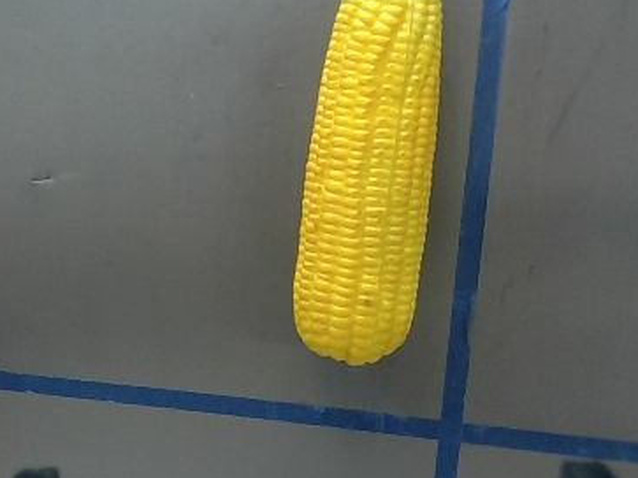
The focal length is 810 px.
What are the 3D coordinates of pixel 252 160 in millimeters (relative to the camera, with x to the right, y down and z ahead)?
(-30, -35, 357)

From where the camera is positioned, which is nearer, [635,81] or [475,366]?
[635,81]

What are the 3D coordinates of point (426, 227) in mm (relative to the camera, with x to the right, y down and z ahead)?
(42, -5, 330)

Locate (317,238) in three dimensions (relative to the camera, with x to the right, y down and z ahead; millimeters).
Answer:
(-1, 0, 320)

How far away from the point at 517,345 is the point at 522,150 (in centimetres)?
8.6

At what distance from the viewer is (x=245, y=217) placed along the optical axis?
1.192ft

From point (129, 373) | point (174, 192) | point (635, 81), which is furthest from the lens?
point (129, 373)

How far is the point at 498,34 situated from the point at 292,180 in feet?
0.345

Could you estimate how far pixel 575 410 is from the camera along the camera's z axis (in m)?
0.376

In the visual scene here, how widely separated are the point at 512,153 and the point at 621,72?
0.053 m

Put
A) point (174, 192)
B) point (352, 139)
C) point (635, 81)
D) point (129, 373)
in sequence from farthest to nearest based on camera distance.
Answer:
point (129, 373), point (174, 192), point (635, 81), point (352, 139)

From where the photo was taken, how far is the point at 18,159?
0.363m

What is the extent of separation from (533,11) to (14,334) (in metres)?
0.276

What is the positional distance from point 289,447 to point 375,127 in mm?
167

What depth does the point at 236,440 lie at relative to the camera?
0.391m

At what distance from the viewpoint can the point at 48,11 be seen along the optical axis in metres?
0.345

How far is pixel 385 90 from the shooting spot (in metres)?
0.303

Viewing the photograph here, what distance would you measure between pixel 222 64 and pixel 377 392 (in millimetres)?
164

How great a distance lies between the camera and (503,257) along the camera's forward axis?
36.1 cm

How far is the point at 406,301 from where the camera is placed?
0.330 m

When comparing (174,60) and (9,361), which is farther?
(9,361)

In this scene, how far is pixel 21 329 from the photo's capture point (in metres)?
0.384
